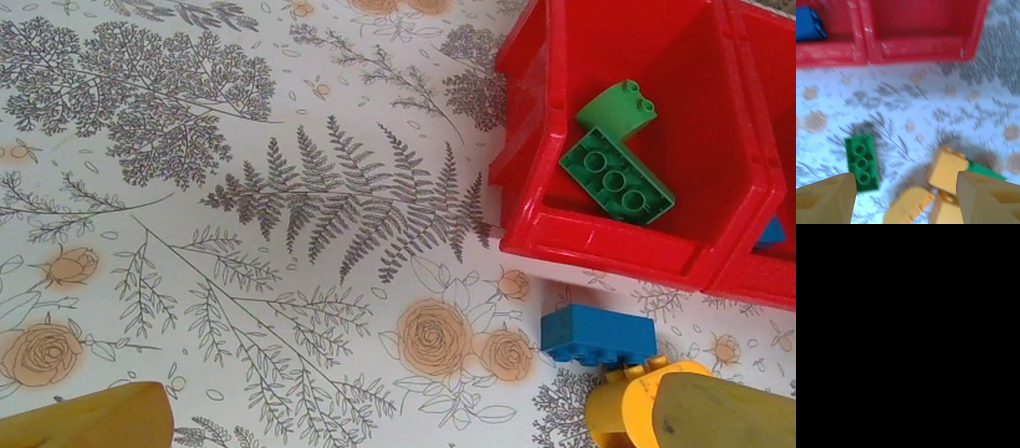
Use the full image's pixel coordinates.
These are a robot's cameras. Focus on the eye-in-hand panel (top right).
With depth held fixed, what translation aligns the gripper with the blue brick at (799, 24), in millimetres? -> left by 119 millimetres and up by 76 millimetres
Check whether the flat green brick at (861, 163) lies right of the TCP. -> no
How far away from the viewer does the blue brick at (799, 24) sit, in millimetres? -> 205 millimetres
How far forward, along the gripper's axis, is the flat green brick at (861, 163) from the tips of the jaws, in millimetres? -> 93 millimetres
